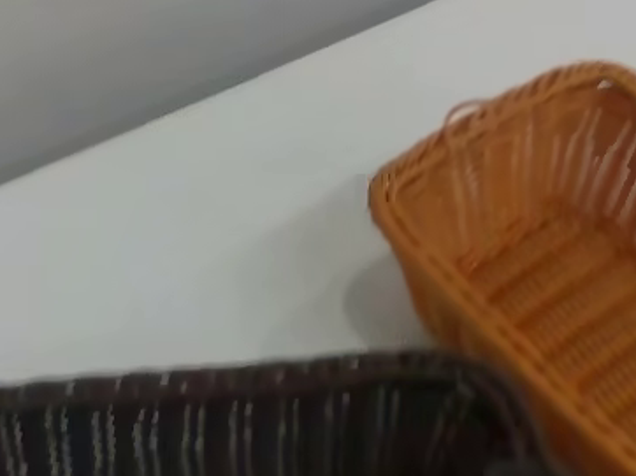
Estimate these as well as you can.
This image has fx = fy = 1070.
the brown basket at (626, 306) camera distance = 25 inches
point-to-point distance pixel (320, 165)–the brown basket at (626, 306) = 9 inches
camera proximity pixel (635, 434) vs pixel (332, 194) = Pixel (635, 434)
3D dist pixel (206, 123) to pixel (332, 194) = 4 inches
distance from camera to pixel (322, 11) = 32 inches
